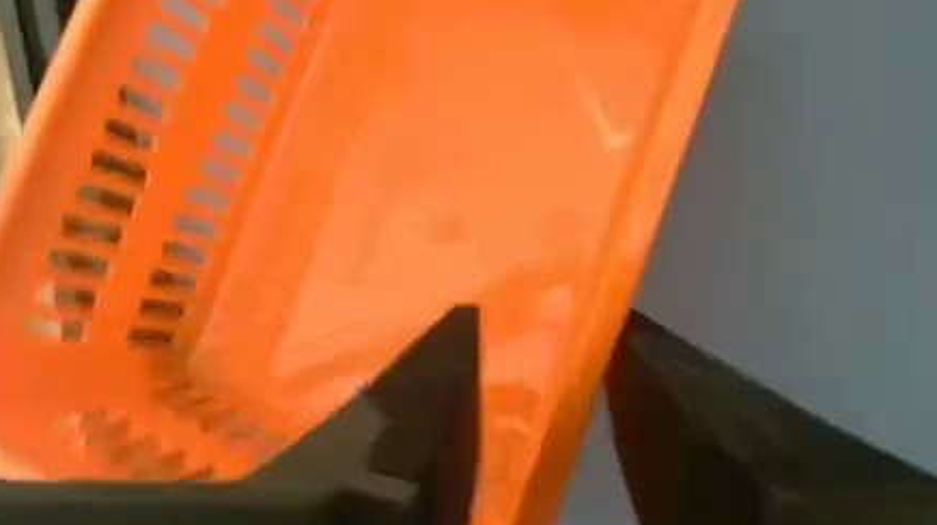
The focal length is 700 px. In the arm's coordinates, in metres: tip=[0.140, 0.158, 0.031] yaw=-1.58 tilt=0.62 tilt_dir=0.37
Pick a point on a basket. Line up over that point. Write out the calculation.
Basket: at (358, 125)
Where the gripper would land: (572, 349)
Offset right in the image ≈ -0.044 m
Offset up in the image ≈ 0.050 m
Image right, in the arm's axes = (cos(yaw), sin(yaw)) = (cos(-1.58), sin(-1.58)) = (-0.009, -1.000)
Image up, in the arm's axes = (-sin(yaw), cos(yaw)) = (1.000, -0.009)
Move = offset right · image right + offset up · image up = -0.044 · (-0.009, -1.000) + 0.050 · (1.000, -0.009) = (0.050, 0.044) m
Goal = tip + move = (0.140, 0.158) + (0.050, 0.044) = (0.190, 0.202) m
Distance to move = √(0.050² + 0.044²) = 0.067 m
Lined up already (within 0.02 m)? 0.067 ≥ 0.02, so no
